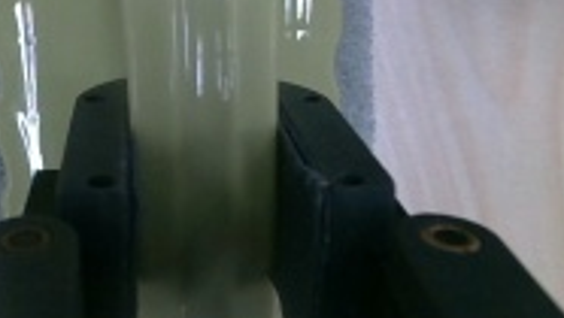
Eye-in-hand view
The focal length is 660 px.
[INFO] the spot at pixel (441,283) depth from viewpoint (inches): 2.8
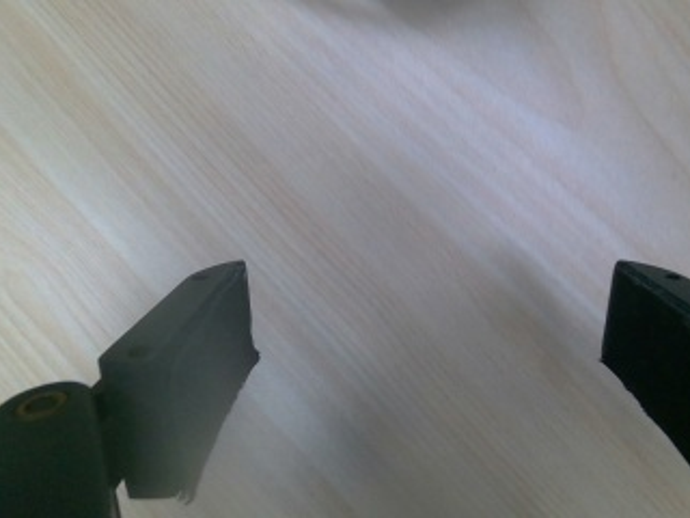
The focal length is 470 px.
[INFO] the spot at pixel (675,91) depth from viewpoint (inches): 4.9
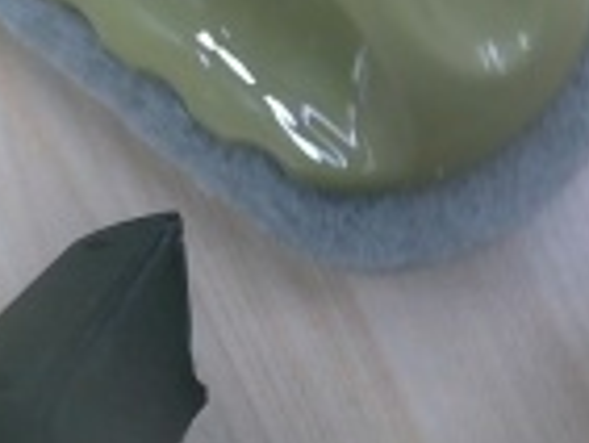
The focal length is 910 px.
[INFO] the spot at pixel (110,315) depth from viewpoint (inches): 3.2
